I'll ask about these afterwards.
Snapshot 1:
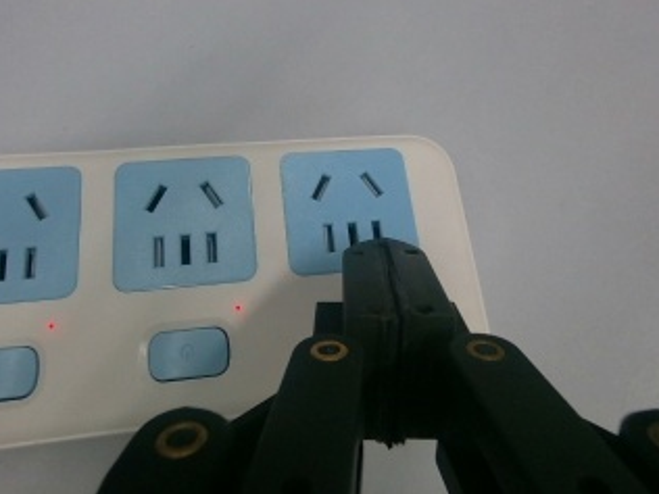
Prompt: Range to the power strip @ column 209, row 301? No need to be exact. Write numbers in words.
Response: Eleven centimetres.

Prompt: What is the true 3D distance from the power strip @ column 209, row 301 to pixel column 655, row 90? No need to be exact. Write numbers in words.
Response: Twenty centimetres.

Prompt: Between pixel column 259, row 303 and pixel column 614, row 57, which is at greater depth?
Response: Pixel column 614, row 57.

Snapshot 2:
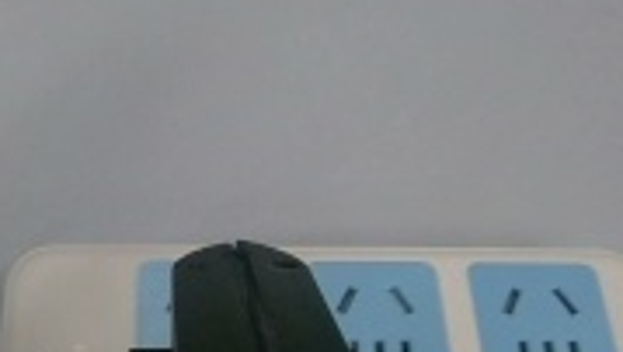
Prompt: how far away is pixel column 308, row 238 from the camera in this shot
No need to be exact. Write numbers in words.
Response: Twenty-four centimetres.

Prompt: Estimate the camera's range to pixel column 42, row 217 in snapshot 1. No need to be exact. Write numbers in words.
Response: Eleven centimetres.

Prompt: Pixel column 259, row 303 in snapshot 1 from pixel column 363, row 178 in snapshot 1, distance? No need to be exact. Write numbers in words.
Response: Four centimetres.

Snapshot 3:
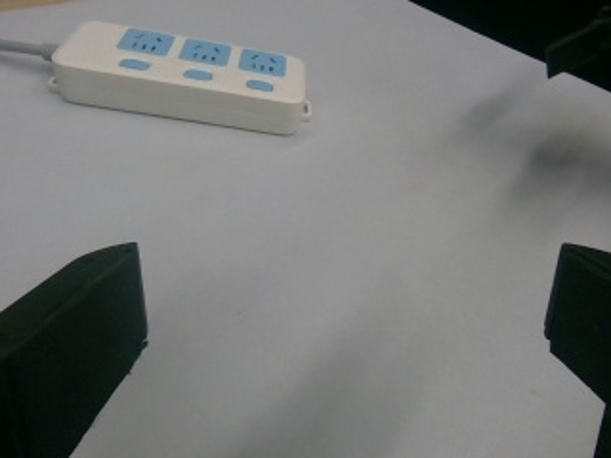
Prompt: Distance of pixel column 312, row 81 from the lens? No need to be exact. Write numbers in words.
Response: Thirty-seven centimetres.

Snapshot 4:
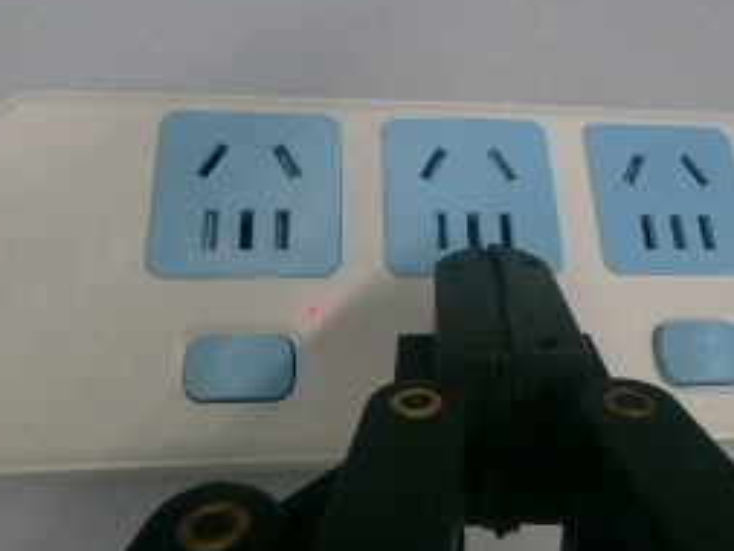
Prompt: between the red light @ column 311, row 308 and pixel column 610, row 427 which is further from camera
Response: The red light @ column 311, row 308.

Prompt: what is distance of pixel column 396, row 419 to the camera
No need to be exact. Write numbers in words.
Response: Seven centimetres.

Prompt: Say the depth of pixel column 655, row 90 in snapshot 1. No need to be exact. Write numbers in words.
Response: Eighteen centimetres.

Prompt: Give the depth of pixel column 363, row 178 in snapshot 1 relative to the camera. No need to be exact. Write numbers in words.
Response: Twelve centimetres.

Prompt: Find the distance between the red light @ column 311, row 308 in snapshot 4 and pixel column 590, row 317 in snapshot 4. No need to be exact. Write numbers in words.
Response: Five centimetres.

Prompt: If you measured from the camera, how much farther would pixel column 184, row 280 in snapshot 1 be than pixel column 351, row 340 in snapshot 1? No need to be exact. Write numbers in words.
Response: Four centimetres.

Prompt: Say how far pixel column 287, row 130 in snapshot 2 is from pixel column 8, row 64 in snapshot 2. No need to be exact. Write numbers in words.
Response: Ten centimetres.

